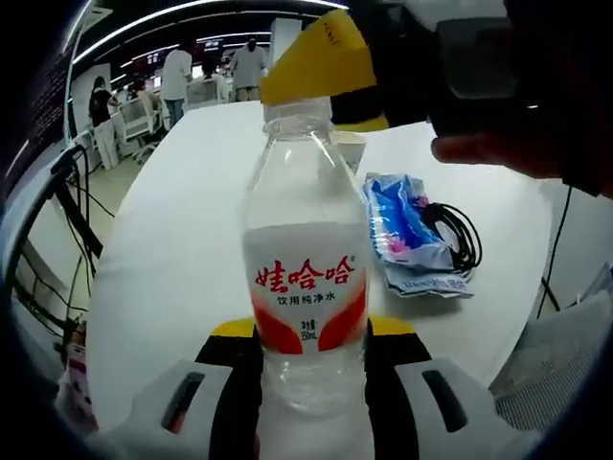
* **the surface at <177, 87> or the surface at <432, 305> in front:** the surface at <432, 305>
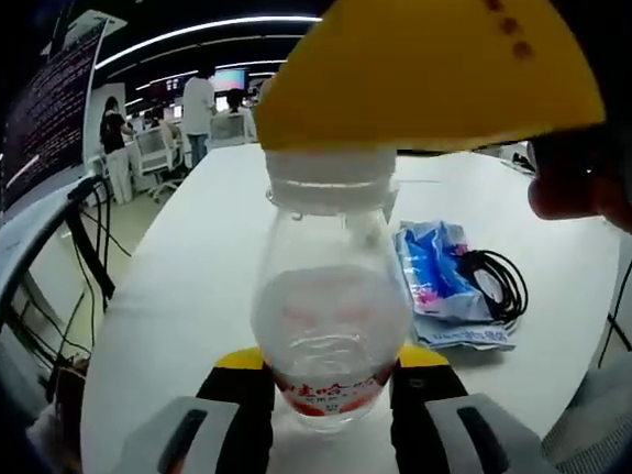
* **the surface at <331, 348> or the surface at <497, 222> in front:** the surface at <331, 348>
